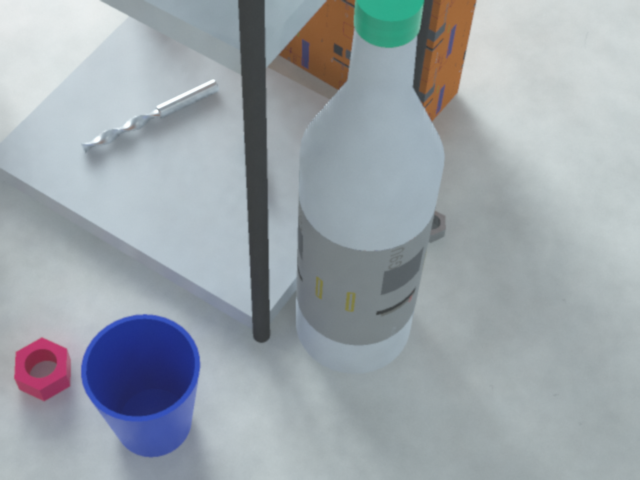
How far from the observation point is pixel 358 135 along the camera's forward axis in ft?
1.816

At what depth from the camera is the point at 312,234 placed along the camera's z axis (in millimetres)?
620

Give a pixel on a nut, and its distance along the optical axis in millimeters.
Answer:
(37, 356), 724 millimeters

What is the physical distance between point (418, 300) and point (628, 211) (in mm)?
170

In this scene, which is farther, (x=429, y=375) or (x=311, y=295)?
(x=429, y=375)

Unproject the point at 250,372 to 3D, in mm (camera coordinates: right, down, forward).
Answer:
(-45, 85, 732)

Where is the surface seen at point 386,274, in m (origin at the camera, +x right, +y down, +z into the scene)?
(0.037, 0.019, 0.631)

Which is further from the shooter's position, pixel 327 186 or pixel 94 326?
pixel 94 326

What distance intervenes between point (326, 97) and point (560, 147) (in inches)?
6.98

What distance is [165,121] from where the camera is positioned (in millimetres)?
817

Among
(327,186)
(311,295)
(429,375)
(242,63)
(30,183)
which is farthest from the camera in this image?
(30,183)

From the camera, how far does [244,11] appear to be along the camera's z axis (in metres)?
0.485

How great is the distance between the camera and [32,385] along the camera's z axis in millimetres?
704

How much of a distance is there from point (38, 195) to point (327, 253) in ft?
0.861

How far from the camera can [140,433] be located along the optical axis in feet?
2.131

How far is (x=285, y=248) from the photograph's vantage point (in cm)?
76.2

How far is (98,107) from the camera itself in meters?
0.822

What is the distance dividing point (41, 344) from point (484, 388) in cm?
28.3
